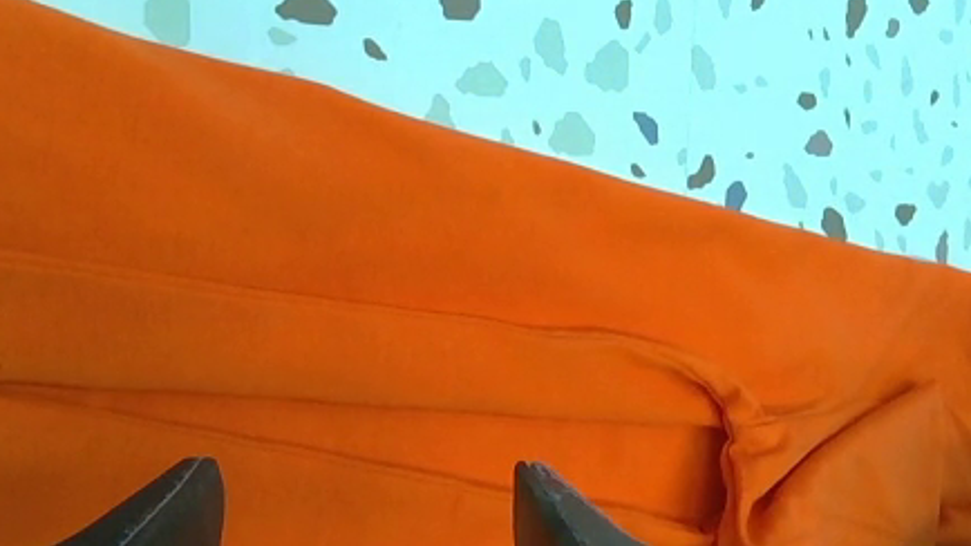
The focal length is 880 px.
How far would my fingertips travel in a straight line to get to the orange cloth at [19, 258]? Reply in plain English.
Around 10.9 cm to the orange cloth.

